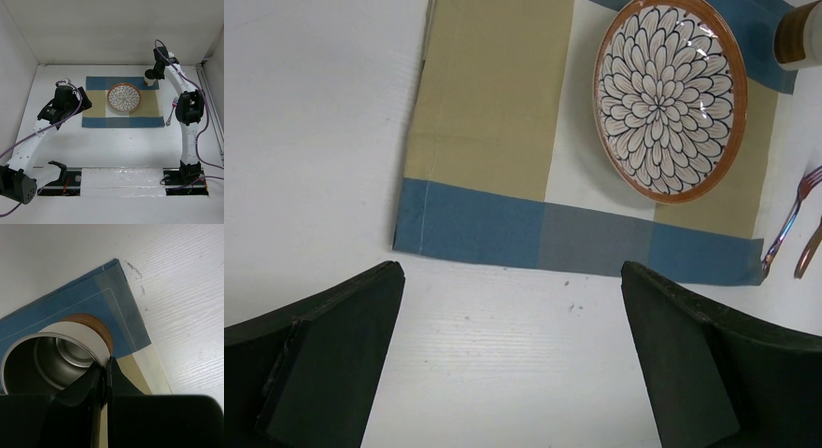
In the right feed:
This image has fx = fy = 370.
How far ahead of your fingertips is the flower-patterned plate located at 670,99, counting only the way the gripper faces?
around 0.270 meters
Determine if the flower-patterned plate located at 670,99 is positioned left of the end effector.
no
